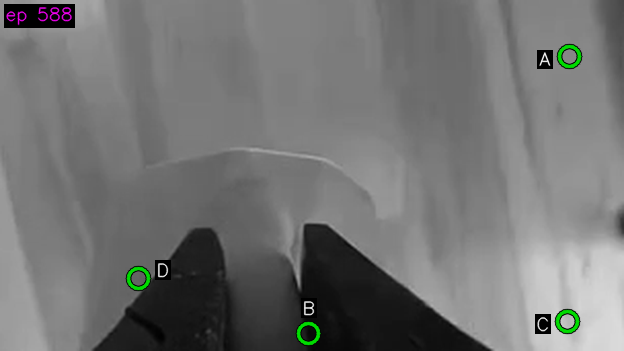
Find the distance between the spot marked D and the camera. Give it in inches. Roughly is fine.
~5 inches.
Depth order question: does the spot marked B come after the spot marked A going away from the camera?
No.
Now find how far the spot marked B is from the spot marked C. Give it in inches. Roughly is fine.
~8 inches.
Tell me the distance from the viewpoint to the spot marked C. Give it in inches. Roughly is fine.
~10 inches.
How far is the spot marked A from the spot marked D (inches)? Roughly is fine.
~7 inches.
